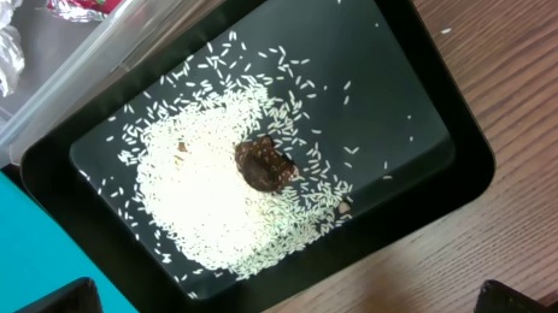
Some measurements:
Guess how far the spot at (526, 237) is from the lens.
299 millimetres or so.
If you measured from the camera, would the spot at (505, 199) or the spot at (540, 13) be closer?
The spot at (540, 13) is closest.
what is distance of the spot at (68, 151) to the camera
Roughly 295 millimetres from the viewpoint.
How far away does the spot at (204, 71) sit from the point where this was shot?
Looks like 271 millimetres.
